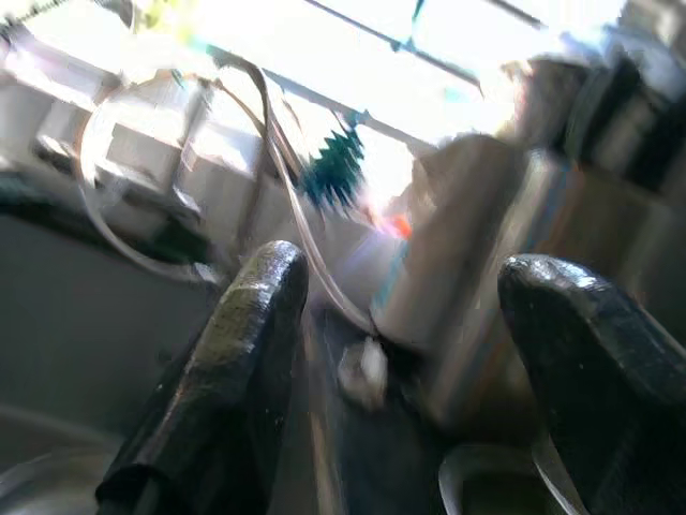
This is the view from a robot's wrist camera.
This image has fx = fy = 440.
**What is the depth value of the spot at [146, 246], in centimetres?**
Around 48.8 cm.

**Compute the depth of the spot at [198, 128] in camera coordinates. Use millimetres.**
The camera is 504 mm from the spot at [198, 128].

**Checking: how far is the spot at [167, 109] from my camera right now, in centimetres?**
Somewhere near 49.0 cm.

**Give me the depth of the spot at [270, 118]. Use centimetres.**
It's about 46.9 cm away.

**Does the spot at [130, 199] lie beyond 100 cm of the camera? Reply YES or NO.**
NO.

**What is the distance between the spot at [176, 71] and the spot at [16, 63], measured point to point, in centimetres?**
Somewhere around 17.1 cm.

